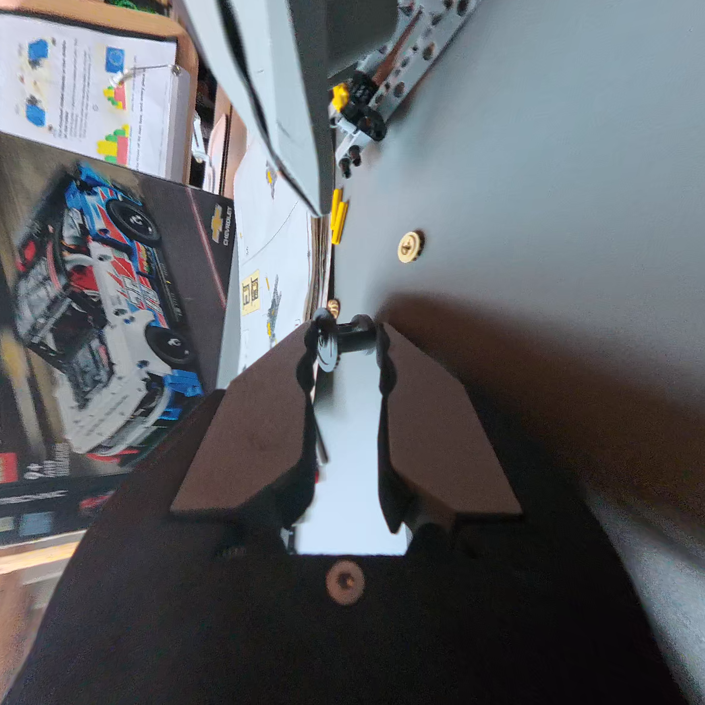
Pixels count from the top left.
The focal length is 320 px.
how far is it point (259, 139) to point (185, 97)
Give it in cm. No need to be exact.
45 cm
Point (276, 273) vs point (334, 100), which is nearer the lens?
point (334, 100)
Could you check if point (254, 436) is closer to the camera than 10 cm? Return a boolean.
true
